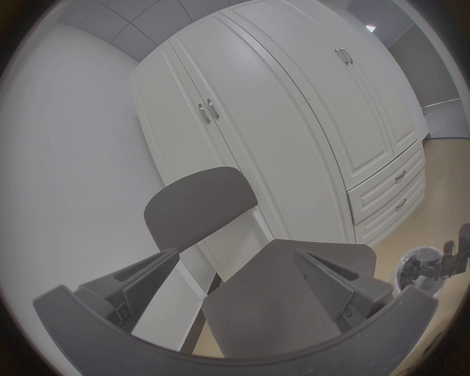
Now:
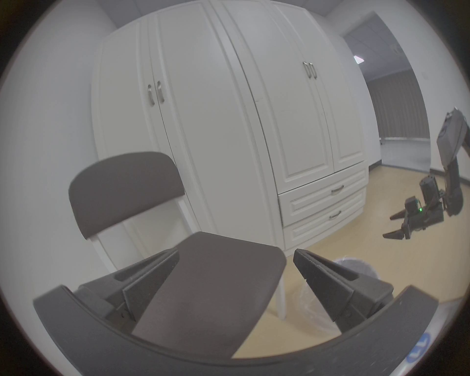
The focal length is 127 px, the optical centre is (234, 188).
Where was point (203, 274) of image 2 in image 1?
[298, 281]
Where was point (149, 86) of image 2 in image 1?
[200, 105]
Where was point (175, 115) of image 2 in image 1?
[234, 128]
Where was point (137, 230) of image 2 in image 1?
[208, 244]
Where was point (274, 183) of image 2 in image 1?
[342, 180]
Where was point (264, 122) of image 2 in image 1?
[321, 119]
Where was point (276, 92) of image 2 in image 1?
[323, 86]
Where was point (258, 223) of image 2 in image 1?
[330, 224]
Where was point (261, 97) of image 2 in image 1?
[311, 94]
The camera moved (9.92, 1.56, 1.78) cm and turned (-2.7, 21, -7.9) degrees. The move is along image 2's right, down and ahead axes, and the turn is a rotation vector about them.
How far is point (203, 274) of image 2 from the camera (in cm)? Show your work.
Match in image 1: (298, 281)
Lens distortion: too large to triangulate
Depth ≈ 26.6 cm
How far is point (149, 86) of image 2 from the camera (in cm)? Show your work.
Match in image 1: (200, 105)
Lens distortion: too large to triangulate
Depth ≈ 39.6 cm
